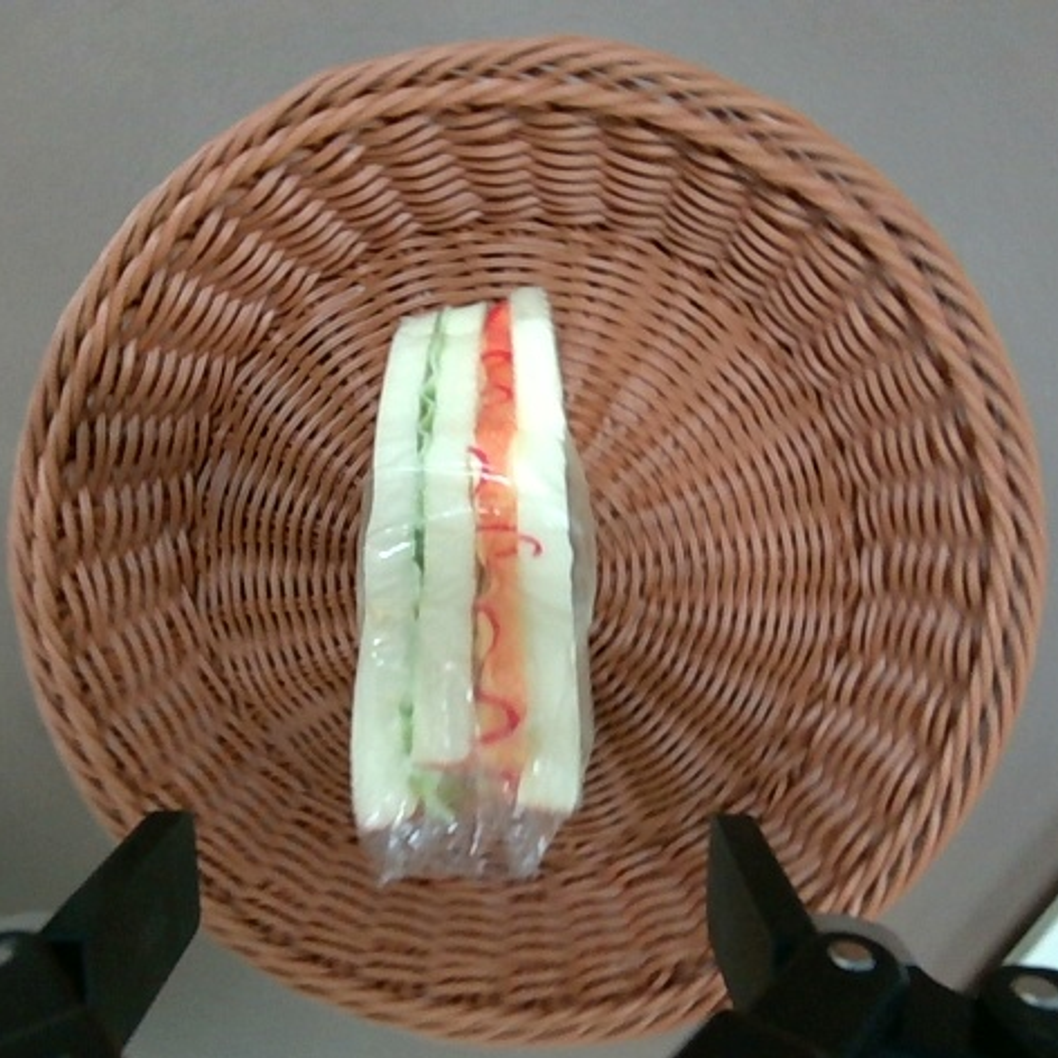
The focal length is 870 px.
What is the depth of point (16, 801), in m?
0.325
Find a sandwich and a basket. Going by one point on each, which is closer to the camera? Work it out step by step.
Sandwich: pixel (474, 583), depth: about 19.9 cm
Basket: pixel (810, 561), depth: about 28.3 cm
Depths: 19.9 < 28.3
Closer to the camera: sandwich
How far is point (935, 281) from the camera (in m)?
0.223
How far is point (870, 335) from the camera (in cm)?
24.2
